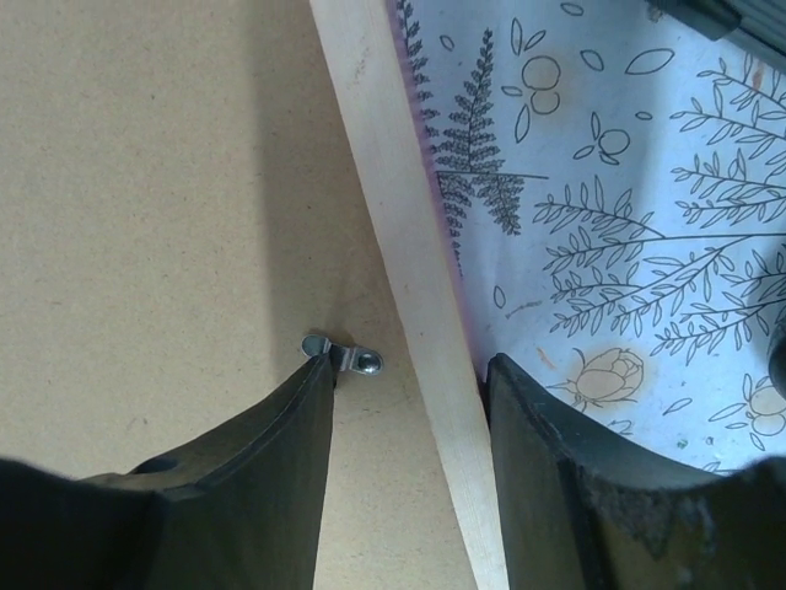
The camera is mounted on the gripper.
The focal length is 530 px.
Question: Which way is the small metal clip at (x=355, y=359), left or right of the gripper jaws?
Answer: left

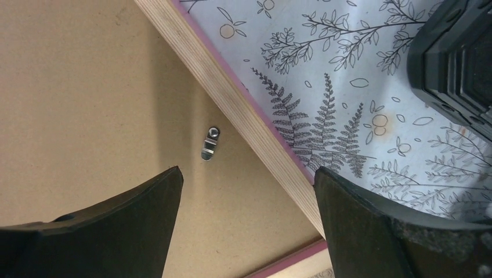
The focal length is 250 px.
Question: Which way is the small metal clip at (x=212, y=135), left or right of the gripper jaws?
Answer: left

